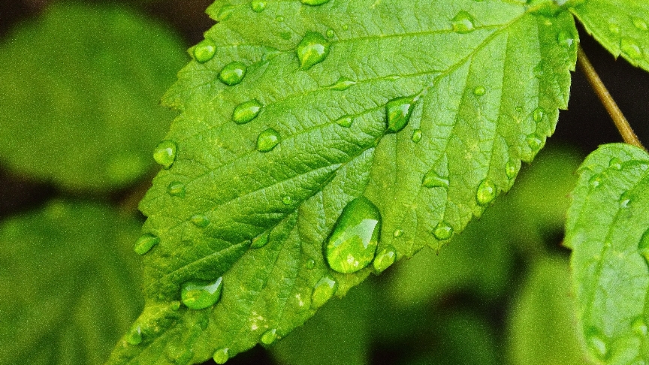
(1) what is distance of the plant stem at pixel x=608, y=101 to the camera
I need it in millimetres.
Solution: around 81 mm
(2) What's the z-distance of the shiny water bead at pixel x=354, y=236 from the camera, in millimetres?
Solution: around 69 mm
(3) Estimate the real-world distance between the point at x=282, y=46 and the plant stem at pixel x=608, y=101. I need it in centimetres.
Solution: around 4.1 cm
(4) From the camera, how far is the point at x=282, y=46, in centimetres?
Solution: around 7.2 cm
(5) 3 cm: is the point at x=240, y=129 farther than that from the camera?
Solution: yep
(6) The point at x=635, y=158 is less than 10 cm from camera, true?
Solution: yep
